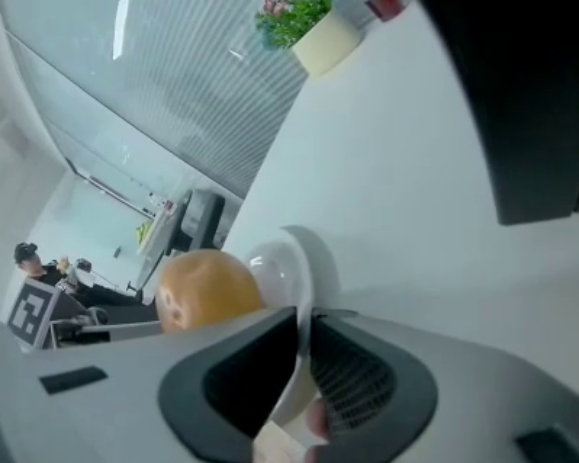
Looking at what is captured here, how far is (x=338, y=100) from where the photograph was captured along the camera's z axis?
0.234 meters

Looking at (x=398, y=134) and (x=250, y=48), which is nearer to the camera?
(x=398, y=134)

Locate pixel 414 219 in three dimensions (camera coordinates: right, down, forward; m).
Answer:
(0.064, -0.005, 0.102)

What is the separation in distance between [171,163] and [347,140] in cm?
138.0

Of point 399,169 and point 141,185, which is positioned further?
point 141,185

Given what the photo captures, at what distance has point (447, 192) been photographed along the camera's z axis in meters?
0.092

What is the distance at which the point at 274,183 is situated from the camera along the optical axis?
0.257 m

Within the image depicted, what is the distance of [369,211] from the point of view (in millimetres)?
129

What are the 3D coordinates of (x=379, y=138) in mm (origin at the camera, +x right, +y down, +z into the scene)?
(69, -70, 149)

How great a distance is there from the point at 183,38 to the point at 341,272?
0.772 meters

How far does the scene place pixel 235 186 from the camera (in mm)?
1280

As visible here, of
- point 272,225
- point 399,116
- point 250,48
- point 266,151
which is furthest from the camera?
point 266,151

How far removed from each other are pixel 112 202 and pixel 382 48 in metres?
4.447

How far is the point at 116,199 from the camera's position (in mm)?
3294

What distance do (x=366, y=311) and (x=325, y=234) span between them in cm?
6.2

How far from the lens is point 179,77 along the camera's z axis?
0.623 meters

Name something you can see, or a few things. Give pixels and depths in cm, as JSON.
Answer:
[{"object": "orange", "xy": [206, 285], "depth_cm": 12.3}]

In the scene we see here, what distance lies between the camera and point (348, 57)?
290 millimetres
